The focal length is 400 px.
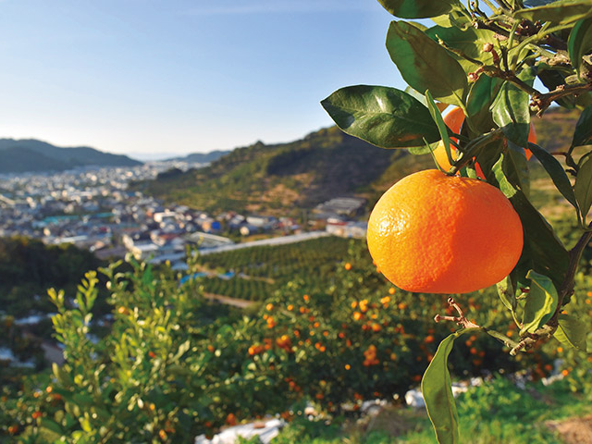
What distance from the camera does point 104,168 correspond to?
230ft

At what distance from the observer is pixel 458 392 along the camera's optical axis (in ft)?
7.13

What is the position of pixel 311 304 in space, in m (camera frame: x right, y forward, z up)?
(0.09, 2.20, -0.46)

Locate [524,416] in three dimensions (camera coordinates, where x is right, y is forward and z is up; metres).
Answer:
(1.12, 1.92, -0.95)

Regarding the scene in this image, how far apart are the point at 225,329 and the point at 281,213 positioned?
31.8 m

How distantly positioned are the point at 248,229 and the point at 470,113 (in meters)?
29.8

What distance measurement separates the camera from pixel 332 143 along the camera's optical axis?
3374 centimetres

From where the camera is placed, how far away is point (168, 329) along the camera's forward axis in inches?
43.2

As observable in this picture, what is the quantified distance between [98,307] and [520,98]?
585 inches

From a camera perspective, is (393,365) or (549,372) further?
(549,372)

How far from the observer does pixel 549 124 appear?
1657 centimetres

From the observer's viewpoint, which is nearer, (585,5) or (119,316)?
(585,5)

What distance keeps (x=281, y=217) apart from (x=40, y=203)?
2397 cm

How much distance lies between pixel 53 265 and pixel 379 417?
630 inches

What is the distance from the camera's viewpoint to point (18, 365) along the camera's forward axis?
7.72 meters

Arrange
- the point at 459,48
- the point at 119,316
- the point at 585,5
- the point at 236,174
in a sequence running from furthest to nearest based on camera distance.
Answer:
the point at 236,174 → the point at 119,316 → the point at 459,48 → the point at 585,5

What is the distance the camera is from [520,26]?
0.93ft

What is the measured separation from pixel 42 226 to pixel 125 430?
118 ft

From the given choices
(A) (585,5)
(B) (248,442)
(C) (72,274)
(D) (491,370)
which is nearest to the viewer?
(A) (585,5)

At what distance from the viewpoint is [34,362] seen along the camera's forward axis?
26.8ft

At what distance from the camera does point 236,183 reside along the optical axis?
3742cm

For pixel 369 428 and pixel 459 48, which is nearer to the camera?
pixel 459 48

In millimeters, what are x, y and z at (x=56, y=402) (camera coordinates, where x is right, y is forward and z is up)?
(-923, 1564, -699)
